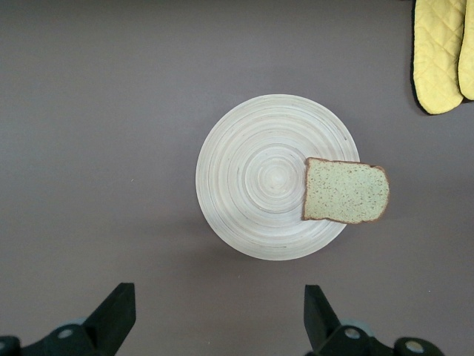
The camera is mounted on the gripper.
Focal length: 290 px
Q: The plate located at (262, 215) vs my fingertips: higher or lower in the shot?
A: In the shot, the plate located at (262, 215) appears higher than the fingertips.
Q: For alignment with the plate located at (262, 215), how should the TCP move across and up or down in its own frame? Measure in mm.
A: It's 54 millimetres to the right and 36 millimetres down.
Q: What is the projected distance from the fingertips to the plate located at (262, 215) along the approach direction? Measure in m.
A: 0.379 metres ahead.
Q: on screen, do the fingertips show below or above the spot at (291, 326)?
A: The fingertips appear above the spot at (291, 326) in the camera image.
